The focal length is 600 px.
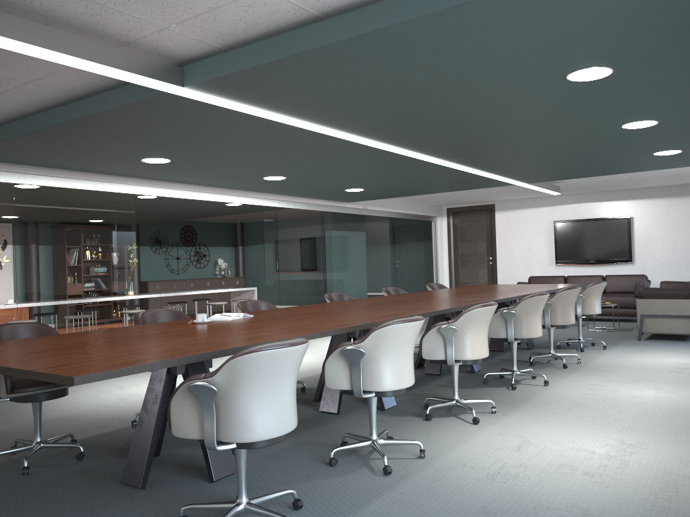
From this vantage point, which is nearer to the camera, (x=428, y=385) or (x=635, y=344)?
(x=428, y=385)

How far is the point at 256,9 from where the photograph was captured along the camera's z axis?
266 cm

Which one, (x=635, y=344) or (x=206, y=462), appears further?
(x=635, y=344)

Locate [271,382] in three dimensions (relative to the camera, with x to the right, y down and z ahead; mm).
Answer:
(-274, 458, 2216)

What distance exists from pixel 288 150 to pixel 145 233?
927cm

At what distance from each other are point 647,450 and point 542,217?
28.1 feet

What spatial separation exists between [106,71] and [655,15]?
2486 millimetres

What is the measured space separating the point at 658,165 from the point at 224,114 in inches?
201

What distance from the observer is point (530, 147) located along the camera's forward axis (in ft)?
17.5

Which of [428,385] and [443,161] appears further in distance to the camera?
[443,161]

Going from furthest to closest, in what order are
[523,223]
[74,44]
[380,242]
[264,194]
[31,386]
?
[523,223] > [380,242] > [264,194] > [31,386] > [74,44]

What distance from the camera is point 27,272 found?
550cm

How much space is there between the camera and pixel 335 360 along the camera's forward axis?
120 inches

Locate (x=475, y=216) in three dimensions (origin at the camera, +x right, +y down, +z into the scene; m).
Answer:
(2.64, -0.85, 12.08)

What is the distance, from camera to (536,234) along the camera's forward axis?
11340 mm

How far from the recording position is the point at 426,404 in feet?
13.7

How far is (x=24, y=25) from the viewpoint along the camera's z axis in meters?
2.55

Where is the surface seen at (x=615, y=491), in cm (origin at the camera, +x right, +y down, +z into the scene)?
(120, 103, 264)

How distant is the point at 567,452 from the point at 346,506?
4.39 feet

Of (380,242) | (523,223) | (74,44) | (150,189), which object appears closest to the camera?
(74,44)

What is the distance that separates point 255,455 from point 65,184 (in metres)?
3.79

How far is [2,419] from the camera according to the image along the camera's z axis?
435 cm

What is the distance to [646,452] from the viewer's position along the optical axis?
3154 millimetres
